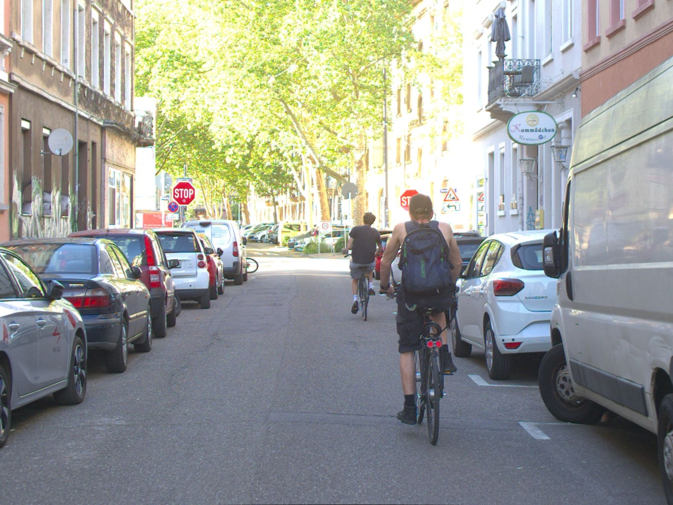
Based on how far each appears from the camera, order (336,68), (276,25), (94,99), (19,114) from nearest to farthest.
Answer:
1. (19,114)
2. (94,99)
3. (336,68)
4. (276,25)

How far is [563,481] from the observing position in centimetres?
910

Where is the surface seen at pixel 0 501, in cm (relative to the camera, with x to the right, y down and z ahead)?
(-191, 141, 821)

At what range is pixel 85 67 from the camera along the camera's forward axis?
124ft

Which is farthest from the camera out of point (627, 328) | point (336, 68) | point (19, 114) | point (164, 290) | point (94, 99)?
point (336, 68)

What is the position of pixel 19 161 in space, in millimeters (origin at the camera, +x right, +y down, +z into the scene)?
(-6507, -1851, 29532)

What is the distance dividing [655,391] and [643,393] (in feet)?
1.10

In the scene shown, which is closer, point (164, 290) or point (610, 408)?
point (610, 408)

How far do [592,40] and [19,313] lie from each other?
21669 mm

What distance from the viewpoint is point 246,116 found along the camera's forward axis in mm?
79647

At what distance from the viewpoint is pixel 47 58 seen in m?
32.3

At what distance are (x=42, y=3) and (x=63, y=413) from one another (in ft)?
70.6

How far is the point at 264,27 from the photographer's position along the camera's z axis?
255 feet

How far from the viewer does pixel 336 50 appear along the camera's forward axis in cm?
7059

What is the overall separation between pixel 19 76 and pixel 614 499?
2295 cm

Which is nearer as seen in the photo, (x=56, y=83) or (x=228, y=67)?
(x=56, y=83)

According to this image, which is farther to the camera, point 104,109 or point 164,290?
point 104,109

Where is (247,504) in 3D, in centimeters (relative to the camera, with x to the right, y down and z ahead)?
(-49, 138, 793)

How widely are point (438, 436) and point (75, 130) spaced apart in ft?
79.2

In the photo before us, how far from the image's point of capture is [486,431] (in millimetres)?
11179

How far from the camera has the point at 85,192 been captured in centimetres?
3778

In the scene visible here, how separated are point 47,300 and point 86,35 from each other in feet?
89.4

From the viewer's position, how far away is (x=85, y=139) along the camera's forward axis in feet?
110
